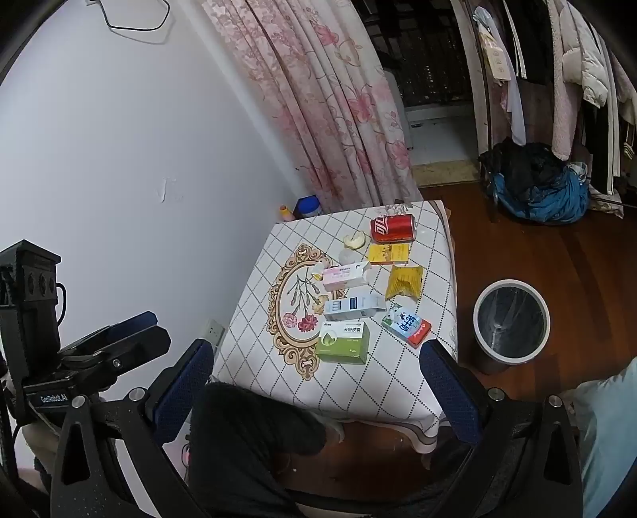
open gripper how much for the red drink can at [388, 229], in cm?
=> About 6.6cm across.
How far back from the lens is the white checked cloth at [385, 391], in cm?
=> Close to 38.4cm.
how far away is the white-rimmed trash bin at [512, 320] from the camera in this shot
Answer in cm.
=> 59.5cm, roughly.
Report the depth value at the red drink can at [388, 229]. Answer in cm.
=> The red drink can at [388, 229] sits about 55.8cm away.
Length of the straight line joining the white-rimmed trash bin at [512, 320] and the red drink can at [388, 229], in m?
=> The distance is about 0.533m.
